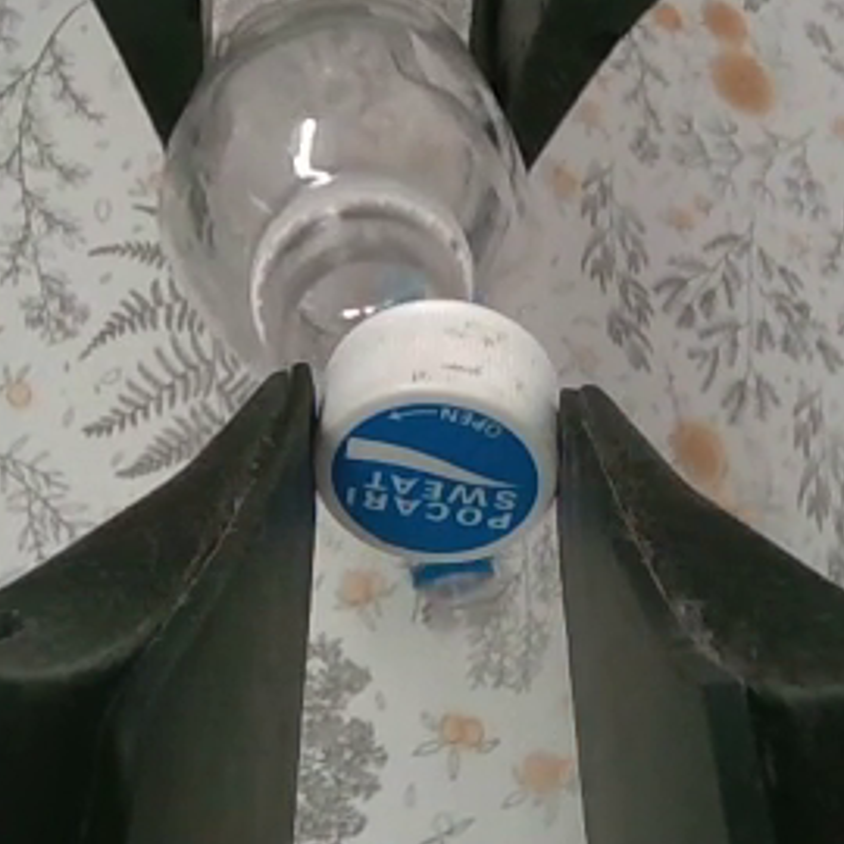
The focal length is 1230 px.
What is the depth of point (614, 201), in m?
0.59
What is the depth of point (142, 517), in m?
0.10
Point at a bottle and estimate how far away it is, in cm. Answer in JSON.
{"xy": [342, 195], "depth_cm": 17.3}
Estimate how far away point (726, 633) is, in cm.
7.6
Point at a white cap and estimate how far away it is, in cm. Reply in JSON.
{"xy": [439, 401], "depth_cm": 13.8}
